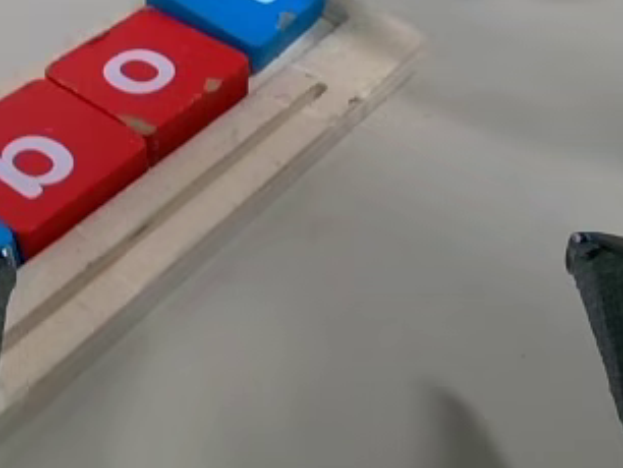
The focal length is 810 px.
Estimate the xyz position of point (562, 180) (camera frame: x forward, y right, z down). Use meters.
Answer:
(0.162, 0.049, -0.011)

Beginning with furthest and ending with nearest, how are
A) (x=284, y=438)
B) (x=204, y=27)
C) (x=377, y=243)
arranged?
(x=204, y=27), (x=377, y=243), (x=284, y=438)

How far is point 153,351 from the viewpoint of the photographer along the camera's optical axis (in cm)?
12.6

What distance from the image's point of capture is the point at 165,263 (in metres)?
0.134

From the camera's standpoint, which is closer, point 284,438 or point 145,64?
point 284,438

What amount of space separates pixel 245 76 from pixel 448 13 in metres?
0.061

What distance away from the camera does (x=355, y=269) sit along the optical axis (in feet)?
0.466

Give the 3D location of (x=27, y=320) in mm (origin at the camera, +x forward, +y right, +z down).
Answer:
(122, -45, 14)

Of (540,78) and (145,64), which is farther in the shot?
(540,78)

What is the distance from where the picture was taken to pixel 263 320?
0.133 metres

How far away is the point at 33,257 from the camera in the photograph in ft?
0.429

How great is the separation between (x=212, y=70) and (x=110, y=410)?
0.073 m

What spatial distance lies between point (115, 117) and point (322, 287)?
51mm

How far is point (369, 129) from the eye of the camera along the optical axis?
166mm

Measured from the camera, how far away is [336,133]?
0.164 m

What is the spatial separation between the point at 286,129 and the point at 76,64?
0.145ft

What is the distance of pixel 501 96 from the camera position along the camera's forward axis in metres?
0.177

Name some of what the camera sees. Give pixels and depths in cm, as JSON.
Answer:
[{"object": "wooden tray", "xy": [275, 133], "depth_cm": 15.8}]
